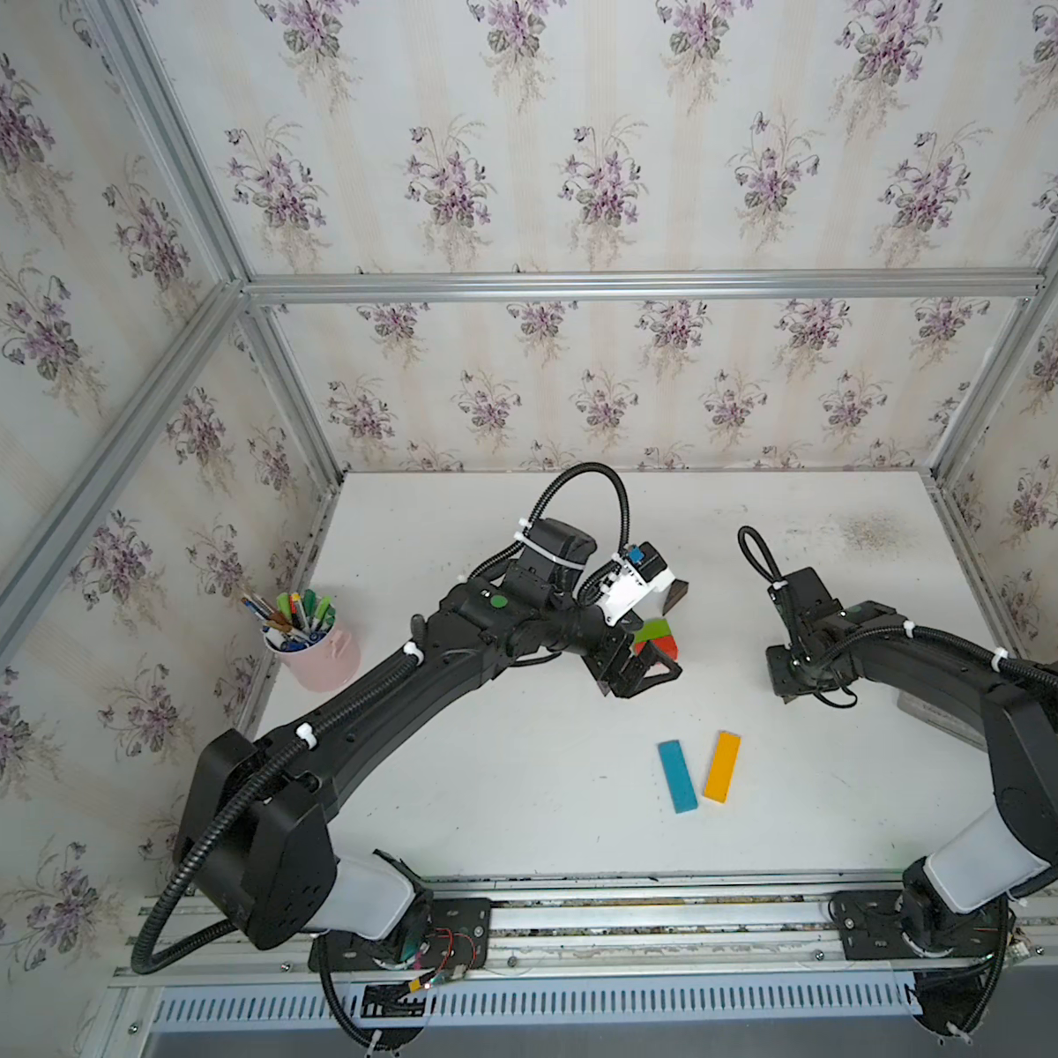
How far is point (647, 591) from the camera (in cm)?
68.9
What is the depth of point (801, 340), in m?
1.073
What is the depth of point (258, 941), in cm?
41.9
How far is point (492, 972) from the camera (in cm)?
72.7
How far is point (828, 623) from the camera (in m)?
0.686
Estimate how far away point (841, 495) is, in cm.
123.2
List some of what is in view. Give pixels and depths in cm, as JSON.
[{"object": "teal long block", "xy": [671, 756], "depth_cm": 87.2}, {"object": "yellow long block", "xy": [725, 753], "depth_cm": 88.6}, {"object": "colourful pens bundle", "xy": [298, 619], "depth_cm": 90.1}]
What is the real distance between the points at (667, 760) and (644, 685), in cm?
23.1
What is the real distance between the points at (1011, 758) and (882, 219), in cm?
77.3
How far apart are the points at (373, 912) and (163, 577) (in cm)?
50.7
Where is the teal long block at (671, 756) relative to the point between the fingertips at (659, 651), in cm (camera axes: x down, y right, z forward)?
16.1, 2.2, 11.0
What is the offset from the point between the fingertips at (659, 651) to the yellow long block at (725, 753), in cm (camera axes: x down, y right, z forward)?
16.2, 9.7, 12.4
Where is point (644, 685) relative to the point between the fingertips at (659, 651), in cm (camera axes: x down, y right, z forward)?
2.3, -2.1, -7.2
